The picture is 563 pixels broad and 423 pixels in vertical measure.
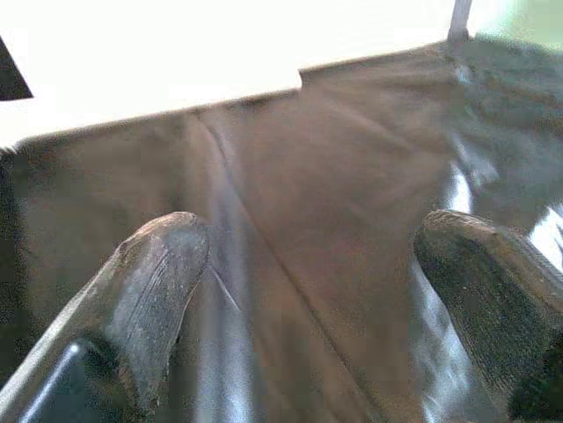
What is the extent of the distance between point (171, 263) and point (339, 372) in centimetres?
16.9

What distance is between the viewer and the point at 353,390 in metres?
0.20

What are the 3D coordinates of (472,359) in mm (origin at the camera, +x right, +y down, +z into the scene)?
(41, 32, 78)

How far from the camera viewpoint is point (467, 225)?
81 millimetres

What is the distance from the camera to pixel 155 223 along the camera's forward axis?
8.4cm

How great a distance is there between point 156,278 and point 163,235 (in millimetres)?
12

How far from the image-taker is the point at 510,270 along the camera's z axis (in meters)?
0.07

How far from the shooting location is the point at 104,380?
5.8 centimetres

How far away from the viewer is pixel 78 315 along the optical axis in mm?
59

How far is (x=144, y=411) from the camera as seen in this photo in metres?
0.07

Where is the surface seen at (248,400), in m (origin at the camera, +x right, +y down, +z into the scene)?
(-0.020, 0.106, 0.200)

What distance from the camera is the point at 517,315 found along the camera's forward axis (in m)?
0.07

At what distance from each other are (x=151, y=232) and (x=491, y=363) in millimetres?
76

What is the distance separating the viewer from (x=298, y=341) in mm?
228

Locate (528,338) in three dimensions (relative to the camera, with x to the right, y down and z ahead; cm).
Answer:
(4.3, 2.2, 6.3)

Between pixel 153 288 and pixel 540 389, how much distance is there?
0.07m
